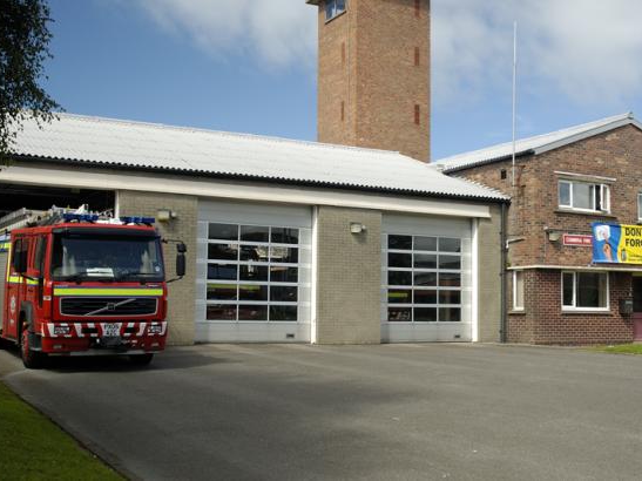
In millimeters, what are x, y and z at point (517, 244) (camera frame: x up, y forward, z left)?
(-127, 26541, -6105)

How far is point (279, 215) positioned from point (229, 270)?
2128 mm

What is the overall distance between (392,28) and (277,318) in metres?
22.8

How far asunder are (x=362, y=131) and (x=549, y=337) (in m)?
16.9

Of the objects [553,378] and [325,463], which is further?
[553,378]

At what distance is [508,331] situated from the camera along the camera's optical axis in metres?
26.7

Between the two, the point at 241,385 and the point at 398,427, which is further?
the point at 241,385

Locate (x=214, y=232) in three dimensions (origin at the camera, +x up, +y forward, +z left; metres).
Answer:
(0.20, 22.37, 2.78)

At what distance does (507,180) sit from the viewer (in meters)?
27.4

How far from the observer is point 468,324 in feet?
87.0

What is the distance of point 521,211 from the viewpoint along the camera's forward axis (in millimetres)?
26537

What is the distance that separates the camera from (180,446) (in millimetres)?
8499

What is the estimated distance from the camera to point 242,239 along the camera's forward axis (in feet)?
74.6

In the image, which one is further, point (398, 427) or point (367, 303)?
point (367, 303)

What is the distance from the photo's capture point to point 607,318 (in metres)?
27.4

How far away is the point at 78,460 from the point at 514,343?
20842mm

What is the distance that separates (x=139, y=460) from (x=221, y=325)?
566 inches

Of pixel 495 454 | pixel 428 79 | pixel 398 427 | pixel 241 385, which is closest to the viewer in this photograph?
pixel 495 454

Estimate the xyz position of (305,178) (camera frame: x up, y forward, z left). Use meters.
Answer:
(1.67, 23.28, 0.41)

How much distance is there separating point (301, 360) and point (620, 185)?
1502 cm

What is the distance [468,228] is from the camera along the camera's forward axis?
26750mm

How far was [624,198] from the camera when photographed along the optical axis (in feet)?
92.2

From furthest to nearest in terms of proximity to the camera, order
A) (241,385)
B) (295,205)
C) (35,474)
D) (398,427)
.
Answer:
(295,205), (241,385), (398,427), (35,474)
